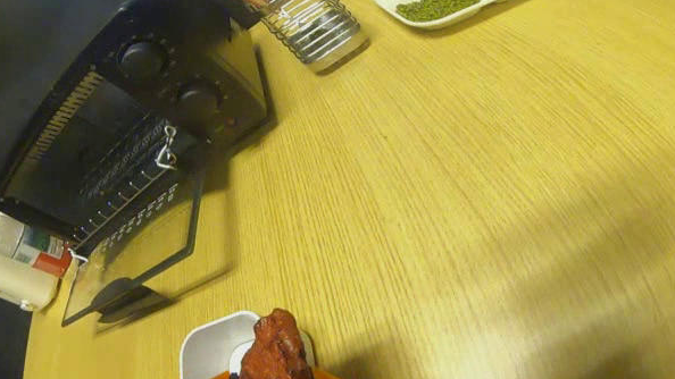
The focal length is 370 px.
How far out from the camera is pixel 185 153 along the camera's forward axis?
0.31 m

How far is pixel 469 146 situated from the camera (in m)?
0.20

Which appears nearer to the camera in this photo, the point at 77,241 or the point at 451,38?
the point at 451,38

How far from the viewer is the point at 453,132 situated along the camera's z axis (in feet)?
0.71

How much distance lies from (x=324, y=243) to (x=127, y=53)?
21.4cm

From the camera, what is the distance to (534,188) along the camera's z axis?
0.17 m

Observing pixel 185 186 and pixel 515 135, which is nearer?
pixel 515 135

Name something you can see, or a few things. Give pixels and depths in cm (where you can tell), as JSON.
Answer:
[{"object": "bench", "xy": [532, 183], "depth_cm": 16.8}, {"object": "white toaster", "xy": [15, 283], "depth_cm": 41.8}, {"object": "white ridged tray", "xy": [211, 351], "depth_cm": 19.7}, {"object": "electric oven", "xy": [135, 119], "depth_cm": 40.5}, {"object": "wire holder", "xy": [308, 19]}]

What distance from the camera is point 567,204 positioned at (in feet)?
0.49

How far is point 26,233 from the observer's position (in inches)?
14.19

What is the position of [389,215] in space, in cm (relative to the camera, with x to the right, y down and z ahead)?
(3.0, 1.6, 20.9)

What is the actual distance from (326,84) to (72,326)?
49.3 cm

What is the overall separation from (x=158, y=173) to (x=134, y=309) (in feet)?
0.49

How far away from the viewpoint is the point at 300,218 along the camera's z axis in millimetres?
249

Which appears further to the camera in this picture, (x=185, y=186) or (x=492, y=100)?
(x=185, y=186)

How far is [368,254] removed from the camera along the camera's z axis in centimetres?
20.2

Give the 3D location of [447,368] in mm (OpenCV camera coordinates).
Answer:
(53, 87, 140)

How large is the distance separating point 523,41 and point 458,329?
217mm
